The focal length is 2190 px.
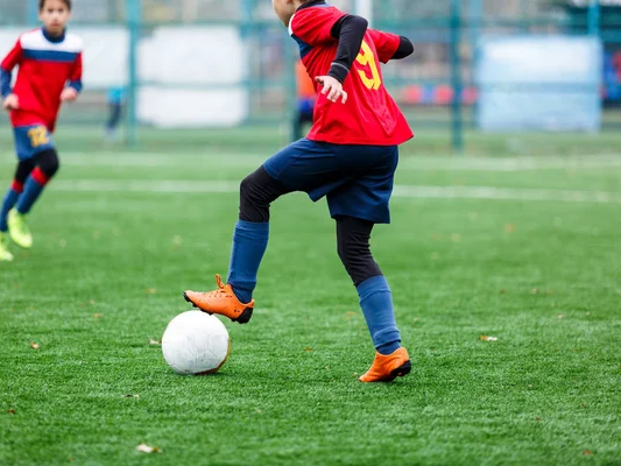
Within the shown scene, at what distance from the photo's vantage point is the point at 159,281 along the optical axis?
589 inches

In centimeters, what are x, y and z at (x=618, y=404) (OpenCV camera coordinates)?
(118, 66, 839)

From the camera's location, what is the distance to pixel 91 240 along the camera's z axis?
19308mm

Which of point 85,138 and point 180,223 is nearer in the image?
point 180,223

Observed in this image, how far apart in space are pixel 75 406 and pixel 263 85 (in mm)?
37545

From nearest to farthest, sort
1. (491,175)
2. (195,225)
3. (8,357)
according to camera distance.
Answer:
(8,357), (195,225), (491,175)

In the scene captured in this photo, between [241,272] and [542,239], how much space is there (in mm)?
10405

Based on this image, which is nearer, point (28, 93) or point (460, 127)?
point (28, 93)

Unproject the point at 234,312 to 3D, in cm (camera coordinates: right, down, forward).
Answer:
(-33, 34, 940)

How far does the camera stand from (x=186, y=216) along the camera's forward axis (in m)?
23.3

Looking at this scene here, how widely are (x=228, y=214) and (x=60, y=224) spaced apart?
2363 millimetres

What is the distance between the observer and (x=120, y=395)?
28.3ft

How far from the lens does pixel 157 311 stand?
41.5 feet

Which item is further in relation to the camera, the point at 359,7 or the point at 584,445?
the point at 359,7

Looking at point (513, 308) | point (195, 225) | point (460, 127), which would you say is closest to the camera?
point (513, 308)

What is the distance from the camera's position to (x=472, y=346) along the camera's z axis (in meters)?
10.7

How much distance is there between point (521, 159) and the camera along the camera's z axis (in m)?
41.2

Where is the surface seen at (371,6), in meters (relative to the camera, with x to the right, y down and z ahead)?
(1.44, -5.39, 52.03)

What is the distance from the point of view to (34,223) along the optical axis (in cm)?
2184

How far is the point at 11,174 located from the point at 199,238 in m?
14.1

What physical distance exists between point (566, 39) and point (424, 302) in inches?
1287

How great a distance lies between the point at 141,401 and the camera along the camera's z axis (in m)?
8.44

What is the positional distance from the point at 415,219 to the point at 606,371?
13.2 metres
